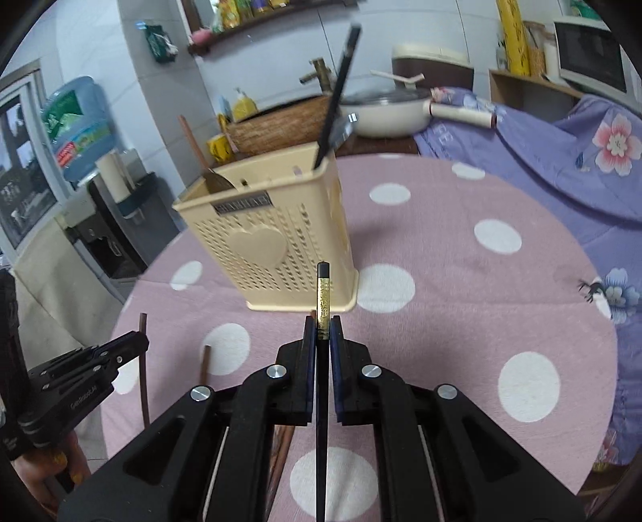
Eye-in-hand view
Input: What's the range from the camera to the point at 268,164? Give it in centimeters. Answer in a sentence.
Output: Along the camera's viewing axis, the point at 268,164 is 22.3 centimeters out.
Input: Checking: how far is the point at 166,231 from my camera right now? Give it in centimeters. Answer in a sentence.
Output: From where the picture was taken, the point at 166,231 is about 88.8 centimeters away.
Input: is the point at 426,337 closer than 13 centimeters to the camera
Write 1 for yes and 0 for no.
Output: 0
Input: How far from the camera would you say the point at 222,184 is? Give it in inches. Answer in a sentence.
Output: The point at 222,184 appears at a camera distance of 8.7 inches.
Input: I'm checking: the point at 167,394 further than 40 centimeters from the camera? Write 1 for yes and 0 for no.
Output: 0
